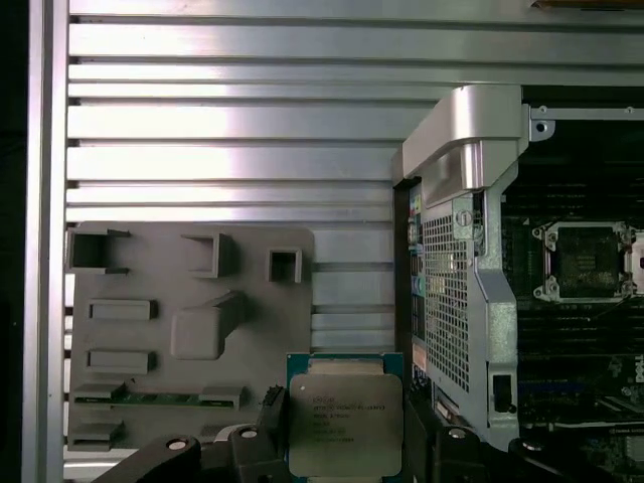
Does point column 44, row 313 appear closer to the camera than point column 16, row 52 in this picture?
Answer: yes
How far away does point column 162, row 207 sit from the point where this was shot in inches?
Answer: 14.8 inches
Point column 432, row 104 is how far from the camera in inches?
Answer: 15.2 inches
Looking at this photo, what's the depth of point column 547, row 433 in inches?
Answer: 11.7 inches
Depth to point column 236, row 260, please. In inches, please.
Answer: 14.6 inches
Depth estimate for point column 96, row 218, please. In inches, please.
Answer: 14.7 inches
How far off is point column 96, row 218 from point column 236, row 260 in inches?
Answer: 5.5 inches
